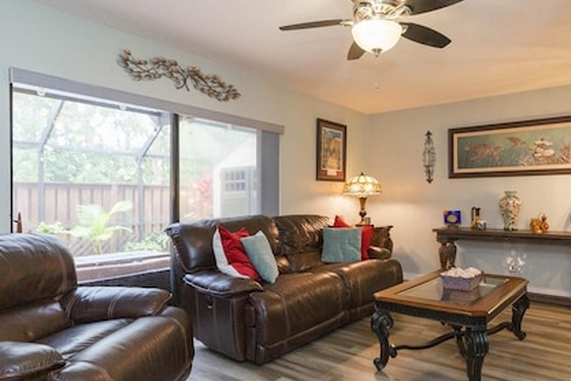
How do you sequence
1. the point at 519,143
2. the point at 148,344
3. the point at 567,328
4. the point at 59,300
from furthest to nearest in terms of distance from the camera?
the point at 519,143
the point at 567,328
the point at 59,300
the point at 148,344

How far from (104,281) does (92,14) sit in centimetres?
201

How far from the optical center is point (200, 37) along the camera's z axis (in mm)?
3373

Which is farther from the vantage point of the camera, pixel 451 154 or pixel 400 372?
pixel 451 154

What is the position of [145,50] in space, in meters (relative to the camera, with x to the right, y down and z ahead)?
(-1.14, -1.17, 3.49)

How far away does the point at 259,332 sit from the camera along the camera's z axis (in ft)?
8.82

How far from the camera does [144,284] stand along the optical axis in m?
3.48

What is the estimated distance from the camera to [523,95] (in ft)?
14.3

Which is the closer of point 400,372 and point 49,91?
point 400,372

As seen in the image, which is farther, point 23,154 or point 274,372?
point 23,154

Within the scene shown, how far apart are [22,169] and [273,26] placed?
2.13 meters

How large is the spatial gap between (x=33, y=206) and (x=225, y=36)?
196 centimetres

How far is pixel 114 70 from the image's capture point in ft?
10.9

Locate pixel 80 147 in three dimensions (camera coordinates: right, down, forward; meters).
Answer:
(-1.65, -0.35, 3.47)

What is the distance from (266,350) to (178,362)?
67 cm

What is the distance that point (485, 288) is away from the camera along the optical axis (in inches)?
107

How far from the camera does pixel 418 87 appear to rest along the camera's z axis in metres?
4.39

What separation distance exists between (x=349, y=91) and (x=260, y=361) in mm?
3270

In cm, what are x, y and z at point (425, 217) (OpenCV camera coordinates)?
(197, 38, 519)

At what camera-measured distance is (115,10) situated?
2980 mm

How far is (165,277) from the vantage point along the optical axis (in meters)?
3.59

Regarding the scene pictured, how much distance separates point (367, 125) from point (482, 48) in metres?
2.71

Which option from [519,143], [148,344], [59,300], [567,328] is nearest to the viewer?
[148,344]
